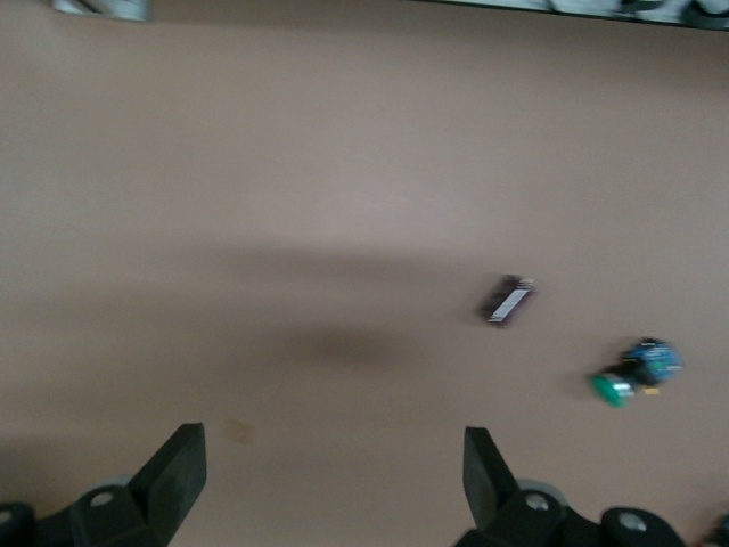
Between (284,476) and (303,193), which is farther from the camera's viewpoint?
(284,476)

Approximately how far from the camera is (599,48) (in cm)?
43.2

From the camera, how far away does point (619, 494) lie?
0.483m

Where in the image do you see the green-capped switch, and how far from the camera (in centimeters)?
(636, 374), 44.6 centimeters

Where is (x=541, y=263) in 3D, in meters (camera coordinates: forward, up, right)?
(0.456, 0.012, 0.181)

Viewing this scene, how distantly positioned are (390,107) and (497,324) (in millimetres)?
242

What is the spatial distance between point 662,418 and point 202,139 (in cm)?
57.0

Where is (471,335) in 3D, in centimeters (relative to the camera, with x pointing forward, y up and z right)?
(46.5, -6.4, 10.9)

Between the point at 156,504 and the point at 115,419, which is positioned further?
the point at 115,419

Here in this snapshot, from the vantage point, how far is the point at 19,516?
0.371 ft

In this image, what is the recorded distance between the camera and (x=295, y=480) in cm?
48.4

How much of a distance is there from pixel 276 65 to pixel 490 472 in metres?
0.431

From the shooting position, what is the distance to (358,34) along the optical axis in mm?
433

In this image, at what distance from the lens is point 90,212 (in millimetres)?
455

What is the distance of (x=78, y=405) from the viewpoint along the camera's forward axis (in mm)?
478

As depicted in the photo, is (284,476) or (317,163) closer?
(317,163)

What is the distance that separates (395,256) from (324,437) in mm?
210

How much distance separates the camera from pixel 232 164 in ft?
1.471
